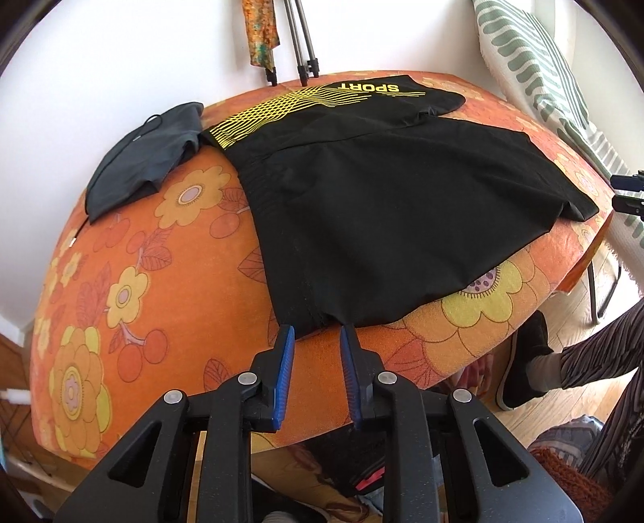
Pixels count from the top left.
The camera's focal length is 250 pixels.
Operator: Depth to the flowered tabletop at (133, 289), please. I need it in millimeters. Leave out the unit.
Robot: 196
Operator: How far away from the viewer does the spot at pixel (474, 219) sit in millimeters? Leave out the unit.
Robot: 181
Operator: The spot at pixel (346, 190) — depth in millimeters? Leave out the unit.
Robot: 199
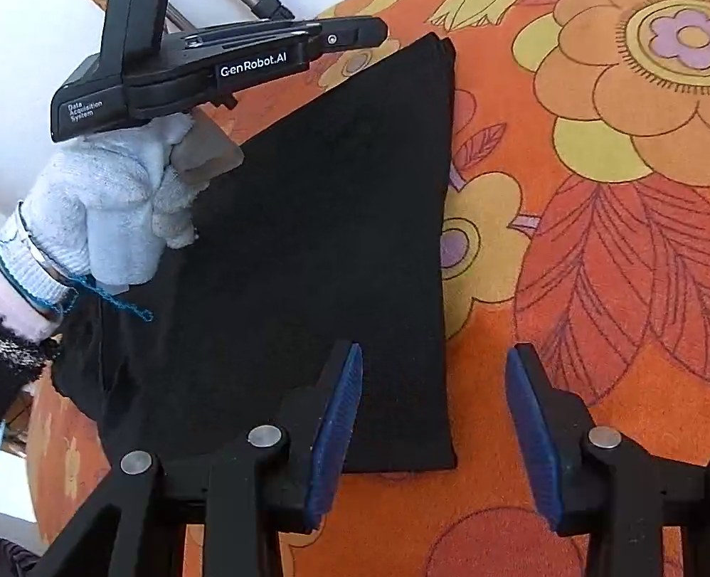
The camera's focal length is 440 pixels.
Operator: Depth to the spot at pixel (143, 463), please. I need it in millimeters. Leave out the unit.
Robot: 75
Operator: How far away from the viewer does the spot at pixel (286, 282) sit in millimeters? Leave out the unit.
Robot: 212
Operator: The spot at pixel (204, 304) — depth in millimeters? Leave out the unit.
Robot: 253
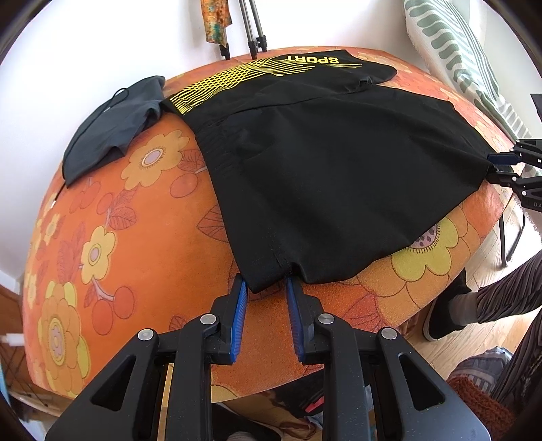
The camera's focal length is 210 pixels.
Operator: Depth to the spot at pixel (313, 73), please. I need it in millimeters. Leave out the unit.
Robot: 293
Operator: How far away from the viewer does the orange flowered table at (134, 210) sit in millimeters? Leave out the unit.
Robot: 190
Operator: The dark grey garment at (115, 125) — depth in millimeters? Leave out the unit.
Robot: 256
